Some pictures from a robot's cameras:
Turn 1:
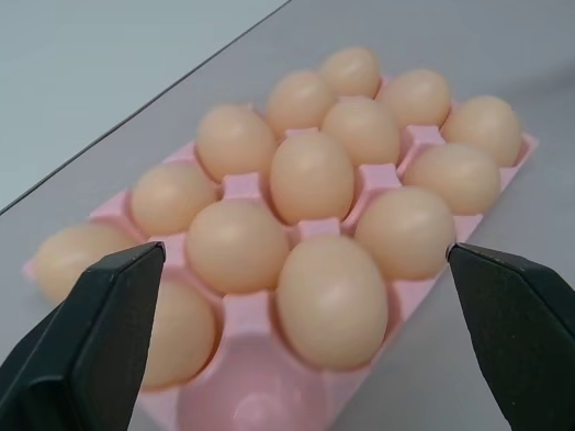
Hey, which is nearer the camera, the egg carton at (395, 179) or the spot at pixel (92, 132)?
The egg carton at (395, 179).
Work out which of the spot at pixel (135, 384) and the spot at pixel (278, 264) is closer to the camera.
The spot at pixel (135, 384).
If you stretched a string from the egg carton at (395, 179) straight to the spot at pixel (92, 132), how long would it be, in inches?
7.9 inches.
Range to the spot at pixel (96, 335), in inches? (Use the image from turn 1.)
2.5 inches.
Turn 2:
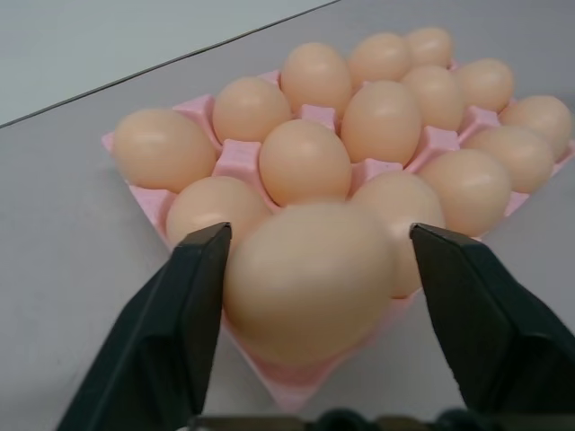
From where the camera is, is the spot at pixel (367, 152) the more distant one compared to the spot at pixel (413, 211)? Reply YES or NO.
YES.
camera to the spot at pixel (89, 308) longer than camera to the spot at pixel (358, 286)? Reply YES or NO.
YES.
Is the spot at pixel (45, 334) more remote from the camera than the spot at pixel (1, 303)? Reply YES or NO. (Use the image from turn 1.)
NO.
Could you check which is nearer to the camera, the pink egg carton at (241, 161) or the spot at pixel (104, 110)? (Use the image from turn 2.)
The pink egg carton at (241, 161).
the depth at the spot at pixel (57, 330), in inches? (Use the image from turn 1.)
2.5 inches.
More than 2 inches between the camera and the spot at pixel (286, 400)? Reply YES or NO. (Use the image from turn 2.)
YES.
